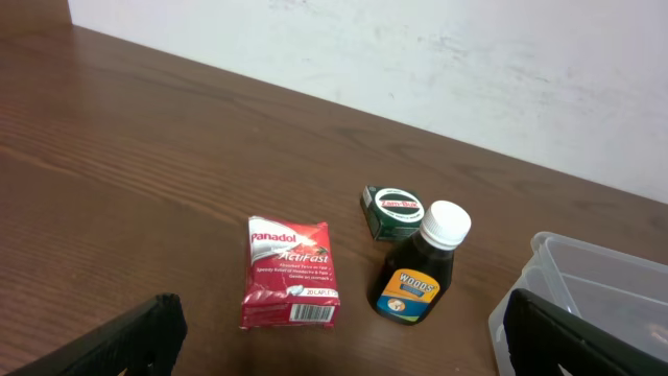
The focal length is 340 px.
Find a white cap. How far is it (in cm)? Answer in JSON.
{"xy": [446, 222], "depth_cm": 22.3}
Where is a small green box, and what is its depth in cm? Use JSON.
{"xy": [392, 207], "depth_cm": 36.1}
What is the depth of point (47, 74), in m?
0.460
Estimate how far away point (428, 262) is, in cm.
23.7
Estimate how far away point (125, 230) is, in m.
0.289
